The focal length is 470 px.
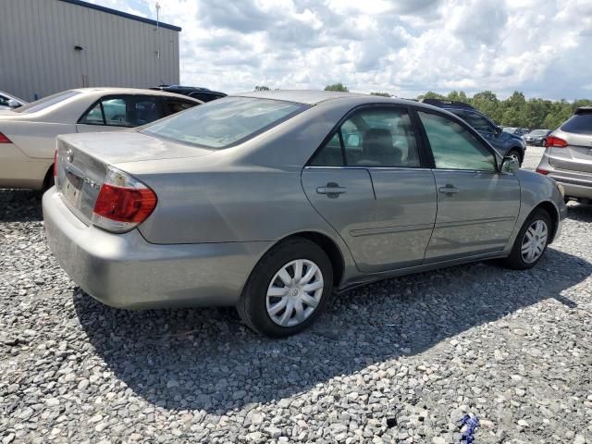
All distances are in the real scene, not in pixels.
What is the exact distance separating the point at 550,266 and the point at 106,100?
5.38 meters

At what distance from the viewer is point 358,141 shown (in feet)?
10.8

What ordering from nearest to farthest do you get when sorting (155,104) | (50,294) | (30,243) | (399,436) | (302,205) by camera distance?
1. (399,436)
2. (302,205)
3. (50,294)
4. (30,243)
5. (155,104)

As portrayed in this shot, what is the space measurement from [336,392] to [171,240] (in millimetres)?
1217

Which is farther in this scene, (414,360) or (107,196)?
(414,360)

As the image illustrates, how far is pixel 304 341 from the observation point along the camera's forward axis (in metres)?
3.06

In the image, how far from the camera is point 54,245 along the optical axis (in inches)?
116

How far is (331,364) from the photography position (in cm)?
283

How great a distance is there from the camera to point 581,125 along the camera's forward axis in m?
7.16

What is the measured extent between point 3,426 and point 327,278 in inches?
75.7

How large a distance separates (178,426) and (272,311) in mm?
913

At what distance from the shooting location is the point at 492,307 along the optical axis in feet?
12.6

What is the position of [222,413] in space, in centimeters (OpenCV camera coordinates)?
(-37, 96, 236)

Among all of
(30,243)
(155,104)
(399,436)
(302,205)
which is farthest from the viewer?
(155,104)

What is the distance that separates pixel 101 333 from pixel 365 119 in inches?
89.6

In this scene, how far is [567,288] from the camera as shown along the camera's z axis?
4387mm

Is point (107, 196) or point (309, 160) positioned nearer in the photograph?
point (107, 196)

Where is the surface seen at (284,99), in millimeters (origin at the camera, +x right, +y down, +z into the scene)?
(-84, -888, 3404)

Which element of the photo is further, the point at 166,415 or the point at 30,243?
the point at 30,243

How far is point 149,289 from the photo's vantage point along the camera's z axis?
2488 mm

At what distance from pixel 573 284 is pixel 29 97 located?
17.6 m

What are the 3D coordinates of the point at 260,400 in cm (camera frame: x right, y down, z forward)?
(-19, 94, 248)

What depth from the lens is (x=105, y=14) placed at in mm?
17953
